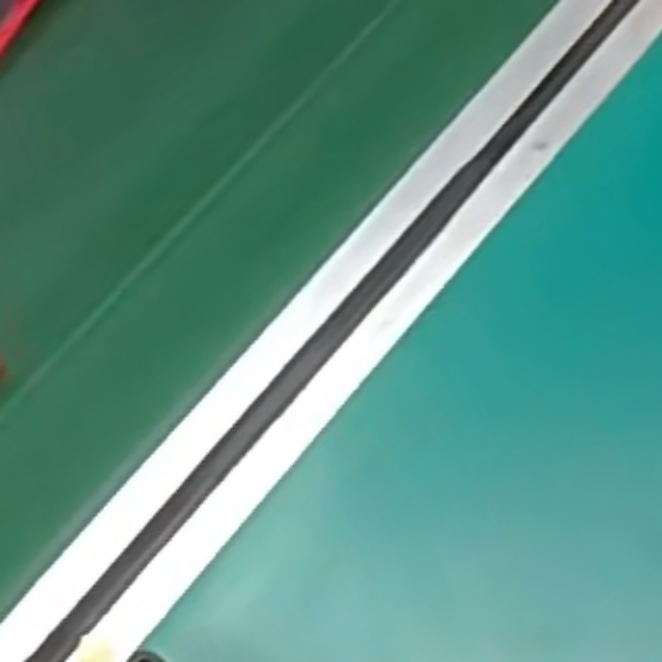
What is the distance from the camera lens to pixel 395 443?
1.413ft

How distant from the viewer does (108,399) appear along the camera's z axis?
451 mm

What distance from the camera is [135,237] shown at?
0.47m

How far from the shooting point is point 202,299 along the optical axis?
0.46 meters

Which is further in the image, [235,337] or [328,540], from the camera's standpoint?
[235,337]

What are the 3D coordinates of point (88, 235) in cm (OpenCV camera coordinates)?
(-8.9, -3.5, 46.8)

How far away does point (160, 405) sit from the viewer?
1.487 ft

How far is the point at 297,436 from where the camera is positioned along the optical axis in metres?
0.43

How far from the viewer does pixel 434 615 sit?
40.8 cm

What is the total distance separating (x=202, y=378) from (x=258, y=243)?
54 millimetres

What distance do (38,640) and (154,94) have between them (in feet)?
0.69

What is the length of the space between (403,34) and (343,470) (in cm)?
17.6

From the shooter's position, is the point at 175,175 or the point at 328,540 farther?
the point at 175,175

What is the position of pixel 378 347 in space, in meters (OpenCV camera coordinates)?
(0.016, 0.006, 0.444)

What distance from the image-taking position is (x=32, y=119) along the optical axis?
488 millimetres

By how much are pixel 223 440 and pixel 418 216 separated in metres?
0.11

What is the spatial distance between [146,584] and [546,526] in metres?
0.13

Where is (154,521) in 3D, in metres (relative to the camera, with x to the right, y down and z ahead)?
(-0.059, 0.063, 0.423)

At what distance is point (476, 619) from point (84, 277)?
0.18m

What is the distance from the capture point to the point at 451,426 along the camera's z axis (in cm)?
43.5
